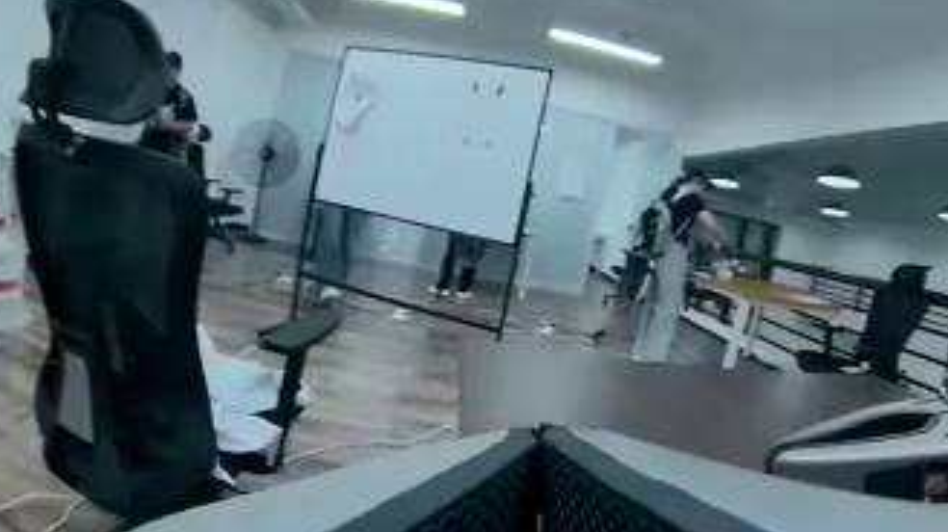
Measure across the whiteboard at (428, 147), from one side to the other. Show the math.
Actual size ≈ 85.4 cm
Opposite edges: (413, 219), (449, 59)
Size in the image = √((449 - 413)² + (219 - 59)²) = 164 px
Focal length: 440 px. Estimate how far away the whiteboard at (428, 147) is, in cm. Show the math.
Depth = focal length · actual size / size in the image = 440 · 85.4 / 164 = 229.1 cm
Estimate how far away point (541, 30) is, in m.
5.163
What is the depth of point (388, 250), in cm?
515.0
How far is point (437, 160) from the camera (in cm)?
218.6
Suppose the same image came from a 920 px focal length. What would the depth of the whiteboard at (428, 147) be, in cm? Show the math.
Depth = focal length · actual size / size in the image = 920 · 85.4 / 164 = 479.1 cm
